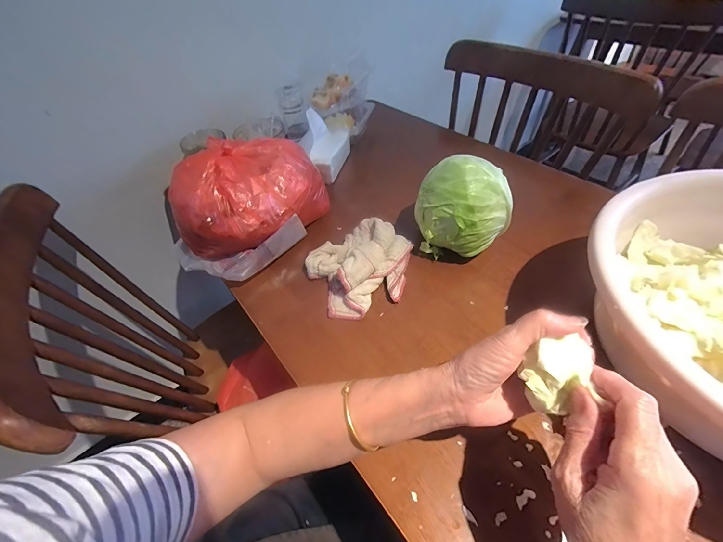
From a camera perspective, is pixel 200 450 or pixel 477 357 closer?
pixel 477 357

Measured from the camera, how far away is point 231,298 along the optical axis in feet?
2.969

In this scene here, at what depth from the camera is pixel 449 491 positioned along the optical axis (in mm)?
288

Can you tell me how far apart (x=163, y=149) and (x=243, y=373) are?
0.463 metres

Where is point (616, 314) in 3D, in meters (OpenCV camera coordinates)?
(0.214, 0.037, 0.260)

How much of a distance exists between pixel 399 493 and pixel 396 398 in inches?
4.12

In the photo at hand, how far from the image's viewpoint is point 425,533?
0.892ft

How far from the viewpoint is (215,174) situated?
0.433 meters

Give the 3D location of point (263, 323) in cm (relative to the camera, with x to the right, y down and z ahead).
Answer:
(-13.7, 7.3, 43.3)

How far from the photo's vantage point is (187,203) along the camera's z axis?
17.25 inches

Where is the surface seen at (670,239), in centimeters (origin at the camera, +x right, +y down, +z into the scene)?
(39.5, -4.0, 39.6)

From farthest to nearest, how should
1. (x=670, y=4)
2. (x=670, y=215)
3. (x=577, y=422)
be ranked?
(x=670, y=4)
(x=670, y=215)
(x=577, y=422)

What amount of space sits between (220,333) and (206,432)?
1.829ft

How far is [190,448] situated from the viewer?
269 millimetres

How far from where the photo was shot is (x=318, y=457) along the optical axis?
282 millimetres

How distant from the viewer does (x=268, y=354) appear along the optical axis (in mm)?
641

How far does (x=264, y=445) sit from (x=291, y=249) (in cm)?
31.3

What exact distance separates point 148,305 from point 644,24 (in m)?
1.572

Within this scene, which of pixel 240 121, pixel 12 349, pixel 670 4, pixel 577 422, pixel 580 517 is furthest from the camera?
pixel 670 4

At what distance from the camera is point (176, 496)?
0.722 ft

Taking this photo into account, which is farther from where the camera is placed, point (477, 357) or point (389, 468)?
point (389, 468)

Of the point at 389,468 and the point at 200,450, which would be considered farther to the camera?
the point at 389,468

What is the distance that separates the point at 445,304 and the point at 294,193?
27.3 cm
